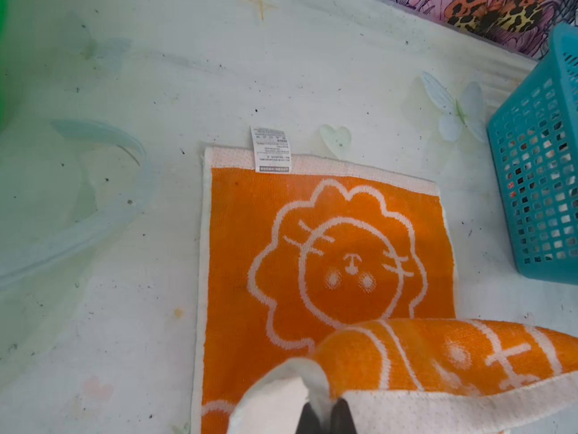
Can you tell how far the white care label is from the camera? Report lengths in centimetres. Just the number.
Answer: 25.2
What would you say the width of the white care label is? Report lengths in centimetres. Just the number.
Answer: 3.0
